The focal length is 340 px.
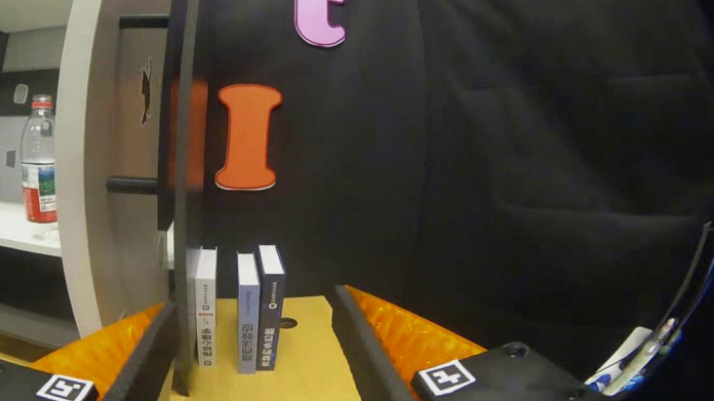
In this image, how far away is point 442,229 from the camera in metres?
1.037

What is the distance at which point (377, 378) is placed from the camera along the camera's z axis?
0.091m

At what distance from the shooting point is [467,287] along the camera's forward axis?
97.1 cm

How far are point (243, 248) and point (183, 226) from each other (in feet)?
1.875

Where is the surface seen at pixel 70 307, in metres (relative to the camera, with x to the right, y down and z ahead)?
(-0.522, 0.270, 0.429)

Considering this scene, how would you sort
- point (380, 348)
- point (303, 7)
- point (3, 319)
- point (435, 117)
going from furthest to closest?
point (435, 117)
point (303, 7)
point (3, 319)
point (380, 348)

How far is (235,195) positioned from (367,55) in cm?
62.0

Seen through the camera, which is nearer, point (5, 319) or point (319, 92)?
point (5, 319)

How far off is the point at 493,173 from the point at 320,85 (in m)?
0.588

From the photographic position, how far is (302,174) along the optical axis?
2.978 feet

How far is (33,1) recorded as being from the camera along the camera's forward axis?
0.260m

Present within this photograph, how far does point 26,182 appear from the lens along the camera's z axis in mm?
269

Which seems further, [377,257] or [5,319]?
[377,257]

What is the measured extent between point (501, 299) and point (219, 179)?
912 millimetres

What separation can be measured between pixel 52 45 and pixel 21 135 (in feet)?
0.866

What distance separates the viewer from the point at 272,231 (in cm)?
90.7

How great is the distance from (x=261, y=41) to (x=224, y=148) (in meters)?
0.363

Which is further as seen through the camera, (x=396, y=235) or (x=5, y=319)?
(x=396, y=235)

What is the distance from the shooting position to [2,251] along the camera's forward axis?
0.436 meters

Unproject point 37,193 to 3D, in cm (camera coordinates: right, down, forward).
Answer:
(-41.2, 0.5, 28.1)

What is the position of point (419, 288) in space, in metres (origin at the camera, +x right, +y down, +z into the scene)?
(0.228, 0.337, 1.085)

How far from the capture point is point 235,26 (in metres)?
0.748

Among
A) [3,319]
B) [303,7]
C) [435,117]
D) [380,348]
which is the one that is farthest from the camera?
[435,117]
